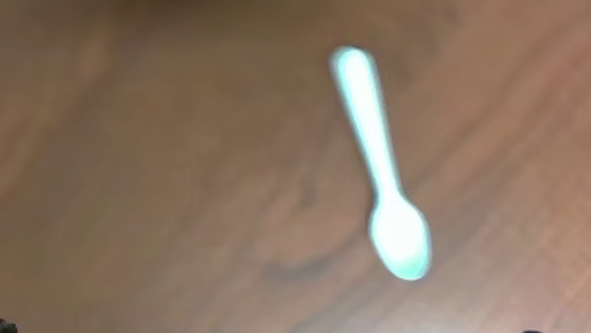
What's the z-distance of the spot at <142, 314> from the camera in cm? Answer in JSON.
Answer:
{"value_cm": 35}
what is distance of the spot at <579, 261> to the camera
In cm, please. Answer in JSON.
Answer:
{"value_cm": 35}
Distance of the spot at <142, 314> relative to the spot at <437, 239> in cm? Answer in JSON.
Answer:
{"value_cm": 21}
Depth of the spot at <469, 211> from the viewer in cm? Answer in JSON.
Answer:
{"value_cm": 35}
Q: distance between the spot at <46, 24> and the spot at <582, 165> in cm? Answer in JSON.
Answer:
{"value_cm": 39}
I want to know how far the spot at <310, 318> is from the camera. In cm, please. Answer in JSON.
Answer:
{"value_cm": 35}
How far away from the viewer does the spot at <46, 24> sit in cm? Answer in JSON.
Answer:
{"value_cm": 36}
